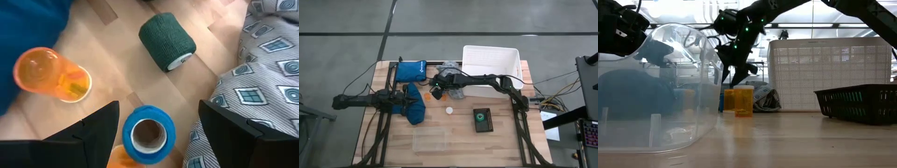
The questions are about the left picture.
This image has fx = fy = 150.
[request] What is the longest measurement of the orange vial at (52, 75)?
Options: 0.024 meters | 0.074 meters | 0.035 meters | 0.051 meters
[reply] 0.074 meters
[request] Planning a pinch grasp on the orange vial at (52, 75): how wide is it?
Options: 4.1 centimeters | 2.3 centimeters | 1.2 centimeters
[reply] 4.1 centimeters
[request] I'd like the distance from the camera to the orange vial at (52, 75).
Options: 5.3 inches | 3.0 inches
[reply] 5.3 inches
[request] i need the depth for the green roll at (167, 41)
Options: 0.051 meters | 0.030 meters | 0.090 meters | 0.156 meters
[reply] 0.156 meters
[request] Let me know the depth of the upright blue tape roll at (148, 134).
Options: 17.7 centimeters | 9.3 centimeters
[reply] 17.7 centimeters
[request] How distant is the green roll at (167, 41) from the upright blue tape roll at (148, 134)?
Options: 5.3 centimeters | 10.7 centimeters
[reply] 10.7 centimeters
